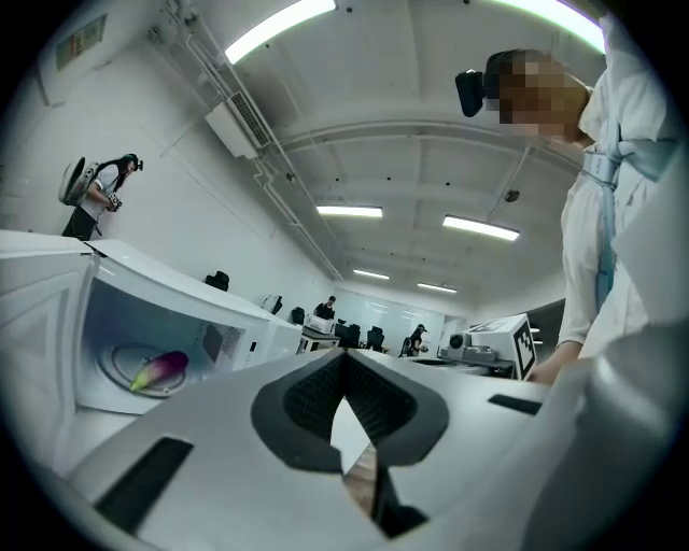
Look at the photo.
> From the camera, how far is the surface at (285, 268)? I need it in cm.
410 cm
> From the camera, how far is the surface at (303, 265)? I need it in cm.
471 cm
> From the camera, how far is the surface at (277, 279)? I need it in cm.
391 cm
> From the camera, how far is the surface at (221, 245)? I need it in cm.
246 cm
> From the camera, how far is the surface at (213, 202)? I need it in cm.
213 cm
